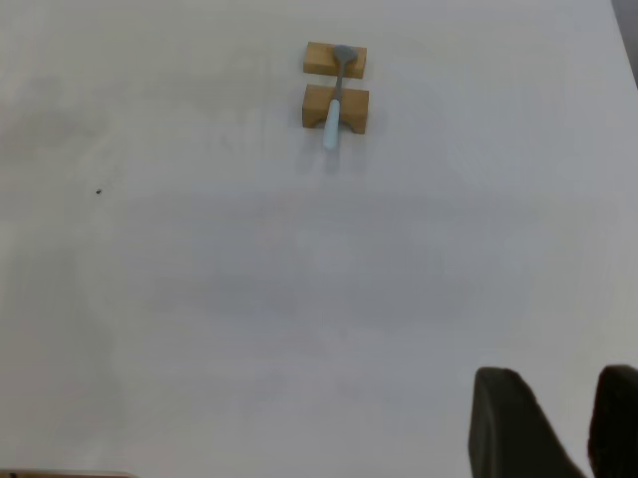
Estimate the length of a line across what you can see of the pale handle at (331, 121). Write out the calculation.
Real size ~ 4.8 cm
Opposite edges: (329, 150), (333, 100)
Size in pixels = sqrt((333 - 329)**2 + (150 - 100)**2) = 50 px
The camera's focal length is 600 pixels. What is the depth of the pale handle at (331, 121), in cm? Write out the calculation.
Depth = focal length * real size / size in pixels = 600 * 4.8 / 50 = 57.6 cm
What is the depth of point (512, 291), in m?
0.509
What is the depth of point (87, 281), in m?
0.510
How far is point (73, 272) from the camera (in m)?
0.514
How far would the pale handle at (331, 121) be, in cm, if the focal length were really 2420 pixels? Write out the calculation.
Depth = focal length * real size / size in pixels = 2420 * 4.8 / 50 = 232.3 cm
